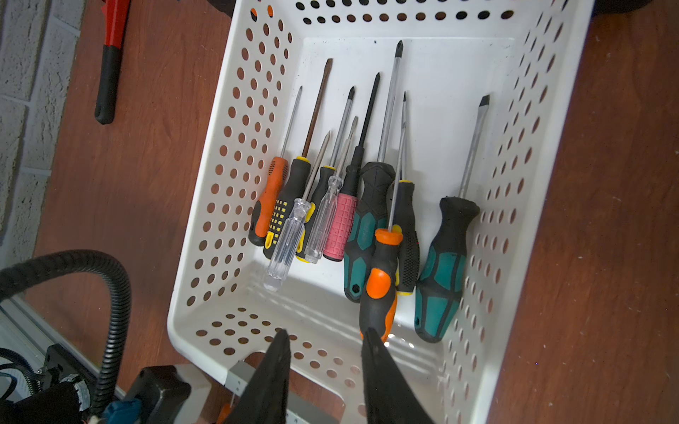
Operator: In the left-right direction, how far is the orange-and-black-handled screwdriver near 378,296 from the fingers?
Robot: Right 3.8 centimeters.
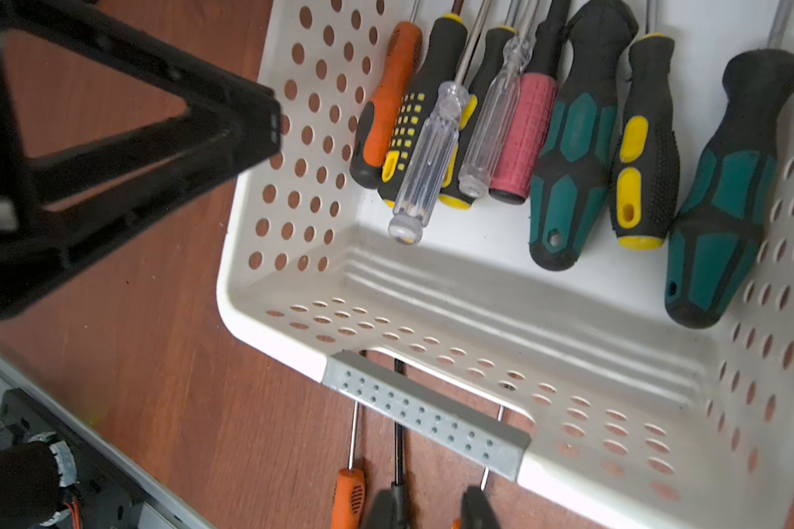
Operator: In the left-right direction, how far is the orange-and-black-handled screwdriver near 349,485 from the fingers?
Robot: Left 4.4 centimeters.
